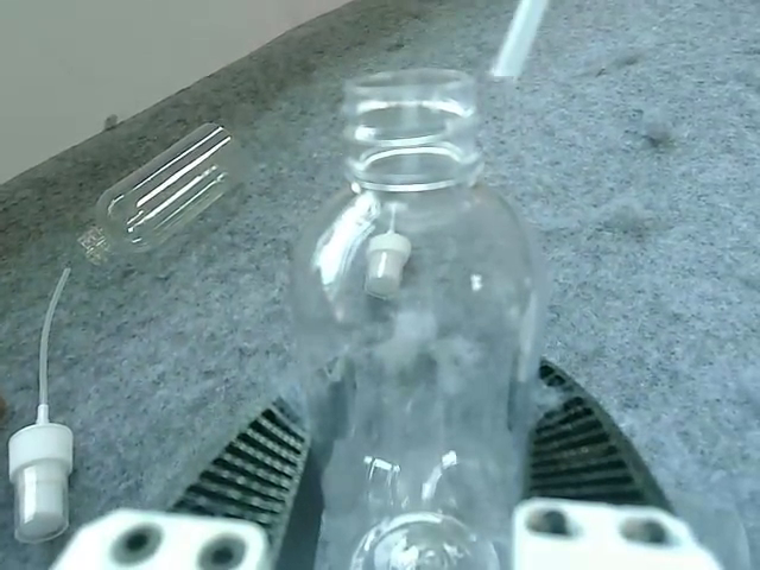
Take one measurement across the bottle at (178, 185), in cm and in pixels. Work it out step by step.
True size ≈ 13.1 cm
Edges: (84, 250), (238, 146)
Size in pixels = √((238 - 84)² + (250 - 146)²) = 186 px
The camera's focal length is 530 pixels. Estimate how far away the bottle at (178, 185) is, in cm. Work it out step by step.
Distance = focal length × true size / size in pixels = 530 × 13.1 / 186 = 37.3 cm
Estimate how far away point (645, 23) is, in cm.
44.2
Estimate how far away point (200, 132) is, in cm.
43.4
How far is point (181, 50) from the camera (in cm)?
47.3
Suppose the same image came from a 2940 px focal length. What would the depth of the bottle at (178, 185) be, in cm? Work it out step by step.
Distance = focal length × true size / size in pixels = 2940 × 13.1 / 186 = 207.1 cm
